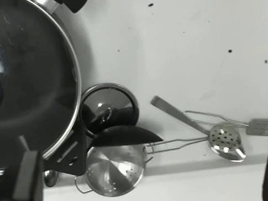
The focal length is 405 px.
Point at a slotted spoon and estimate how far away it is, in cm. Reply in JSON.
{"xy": [225, 139], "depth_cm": 60.1}
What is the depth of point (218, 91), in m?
0.61
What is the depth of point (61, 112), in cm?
53.0
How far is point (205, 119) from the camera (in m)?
0.62
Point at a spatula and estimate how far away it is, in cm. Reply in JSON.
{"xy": [261, 127], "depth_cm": 61.6}
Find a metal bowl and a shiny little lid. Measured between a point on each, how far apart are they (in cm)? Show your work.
Metal bowl: at (113, 170), depth ≈ 58.9 cm
Shiny little lid: at (110, 103), depth ≈ 60.9 cm
Difference across the image ≈ 9.9 cm
Depth difference = 60.9 - 58.9 = 2.0 cm
Distance = √(difference across the image² + depth difference²) = √(9.9² + 2.0²) = 10.1 cm
